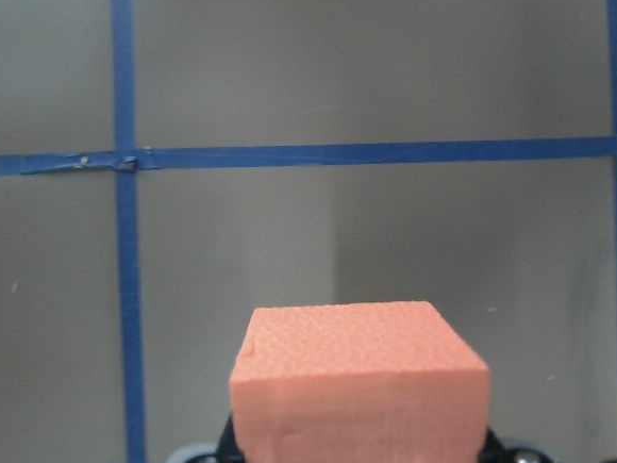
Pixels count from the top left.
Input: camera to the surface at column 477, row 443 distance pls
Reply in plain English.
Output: The surface at column 477, row 443 sits about 11.5 cm away.
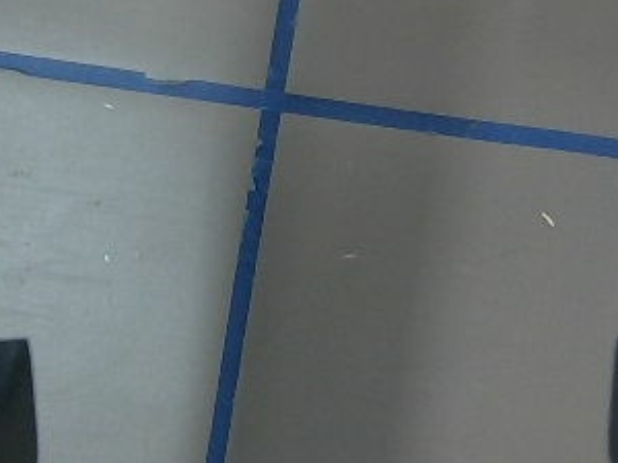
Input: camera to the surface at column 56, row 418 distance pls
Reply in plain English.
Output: The surface at column 56, row 418 sits about 50.8 cm away.
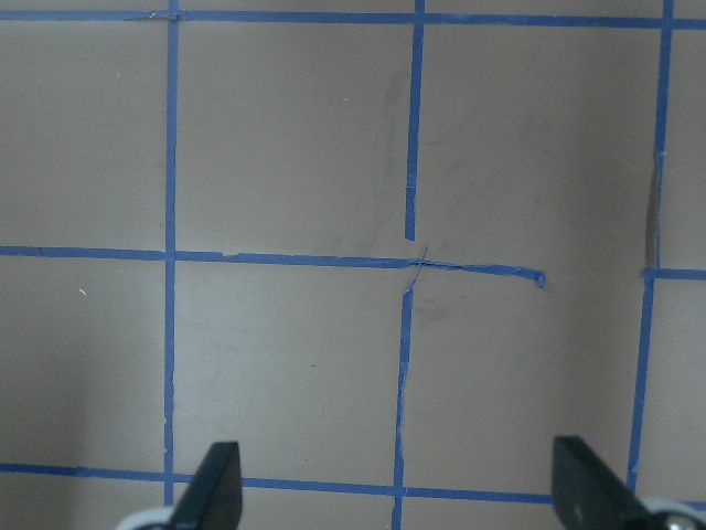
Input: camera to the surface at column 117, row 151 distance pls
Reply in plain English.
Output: The surface at column 117, row 151 sits about 51.9 cm away.
